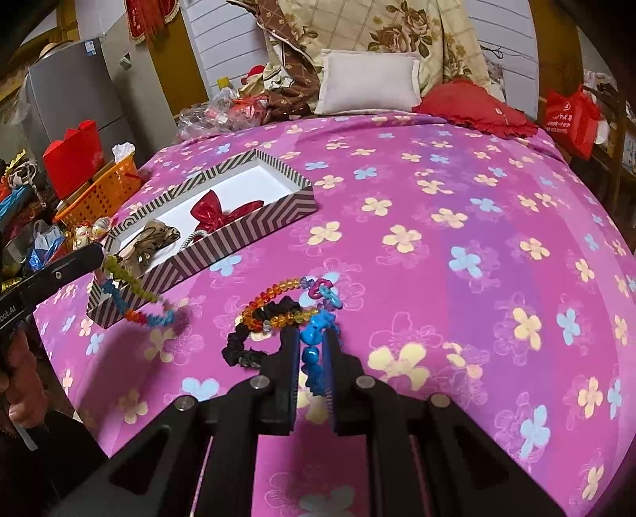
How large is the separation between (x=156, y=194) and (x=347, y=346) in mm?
590

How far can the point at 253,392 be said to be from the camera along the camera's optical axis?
73 mm

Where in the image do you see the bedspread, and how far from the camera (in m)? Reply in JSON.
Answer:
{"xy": [437, 207], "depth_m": 0.262}

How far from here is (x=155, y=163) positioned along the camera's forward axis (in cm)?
70.0

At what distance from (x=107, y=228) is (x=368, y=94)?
0.946m

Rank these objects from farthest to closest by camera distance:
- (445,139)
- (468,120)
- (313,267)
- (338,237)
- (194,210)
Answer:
(468,120)
(445,139)
(194,210)
(338,237)
(313,267)

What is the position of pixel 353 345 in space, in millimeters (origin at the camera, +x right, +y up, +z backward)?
(35, -55, -174)

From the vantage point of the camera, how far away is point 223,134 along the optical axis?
2.608ft

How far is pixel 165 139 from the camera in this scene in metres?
1.346

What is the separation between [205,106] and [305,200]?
1034 millimetres

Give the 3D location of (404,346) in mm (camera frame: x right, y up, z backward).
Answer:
(73, -55, -164)

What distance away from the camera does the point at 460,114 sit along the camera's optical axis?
1.569 ft

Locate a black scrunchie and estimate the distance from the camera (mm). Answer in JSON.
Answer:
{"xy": [249, 354], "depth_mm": 171}

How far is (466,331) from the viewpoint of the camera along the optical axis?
0.157 meters

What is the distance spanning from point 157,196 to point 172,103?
118.7 cm

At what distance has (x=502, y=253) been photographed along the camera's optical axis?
0.196 metres

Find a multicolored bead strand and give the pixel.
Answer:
(136, 288)

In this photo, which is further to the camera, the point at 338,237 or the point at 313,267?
the point at 338,237

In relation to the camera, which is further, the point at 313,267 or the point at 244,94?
the point at 244,94

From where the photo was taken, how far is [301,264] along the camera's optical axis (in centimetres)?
24.2
